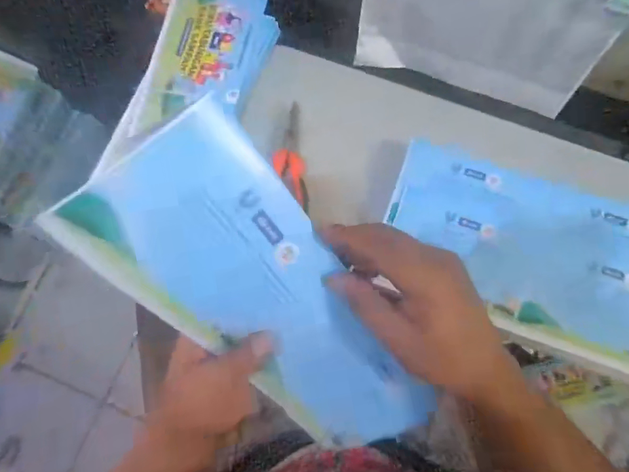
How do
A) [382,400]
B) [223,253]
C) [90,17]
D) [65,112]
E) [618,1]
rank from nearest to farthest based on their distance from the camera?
[223,253], [382,400], [618,1], [90,17], [65,112]

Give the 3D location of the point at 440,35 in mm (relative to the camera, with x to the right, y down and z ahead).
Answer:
(165, -262, 571)

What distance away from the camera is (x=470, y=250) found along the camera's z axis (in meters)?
0.472

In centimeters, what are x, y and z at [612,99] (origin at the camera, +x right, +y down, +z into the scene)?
(43.5, -19.9, 63.6)

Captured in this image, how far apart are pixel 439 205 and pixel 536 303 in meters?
0.146

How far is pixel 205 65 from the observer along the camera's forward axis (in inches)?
20.61

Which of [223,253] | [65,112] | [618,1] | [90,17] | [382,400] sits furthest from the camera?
[65,112]

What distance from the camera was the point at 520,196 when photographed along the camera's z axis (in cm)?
48.2

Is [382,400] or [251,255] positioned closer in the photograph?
[251,255]

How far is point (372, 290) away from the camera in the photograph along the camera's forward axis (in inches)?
10.58

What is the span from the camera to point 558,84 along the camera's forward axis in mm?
561

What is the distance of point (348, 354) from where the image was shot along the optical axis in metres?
0.317

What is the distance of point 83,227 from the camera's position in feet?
0.751

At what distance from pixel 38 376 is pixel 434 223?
117.6cm

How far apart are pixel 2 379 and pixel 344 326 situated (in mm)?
1190

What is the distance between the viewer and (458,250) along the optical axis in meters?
0.472

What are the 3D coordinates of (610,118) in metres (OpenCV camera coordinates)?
(0.447, -0.177, 0.657)

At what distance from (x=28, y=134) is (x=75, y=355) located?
62.2 cm

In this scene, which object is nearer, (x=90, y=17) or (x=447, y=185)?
(x=447, y=185)

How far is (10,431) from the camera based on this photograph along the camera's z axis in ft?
3.644

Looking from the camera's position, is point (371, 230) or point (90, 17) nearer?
point (371, 230)

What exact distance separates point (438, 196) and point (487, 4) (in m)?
0.252

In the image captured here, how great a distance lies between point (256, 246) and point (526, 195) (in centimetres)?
35.4
